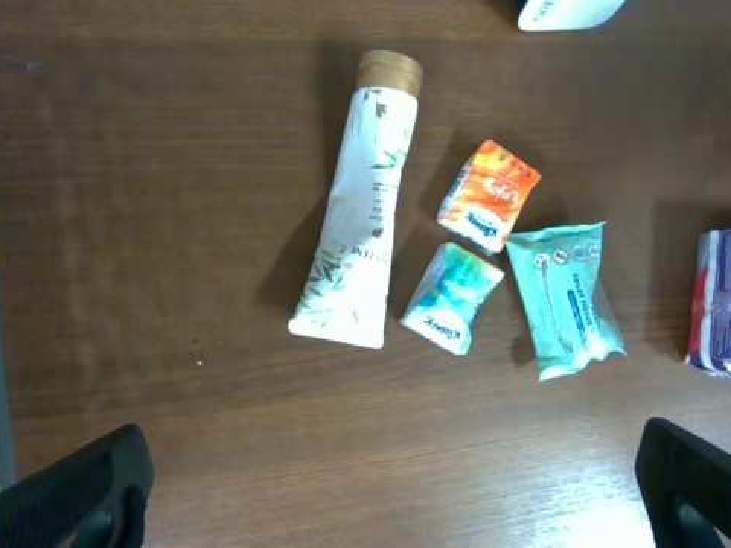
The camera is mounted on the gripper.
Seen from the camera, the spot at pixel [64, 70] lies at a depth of 36.3 centimetres.
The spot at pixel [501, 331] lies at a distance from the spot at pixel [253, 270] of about 20.4 centimetres.
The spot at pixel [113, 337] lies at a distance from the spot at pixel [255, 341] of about 9.7 centimetres.
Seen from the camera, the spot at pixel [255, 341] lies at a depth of 37.3 centimetres.
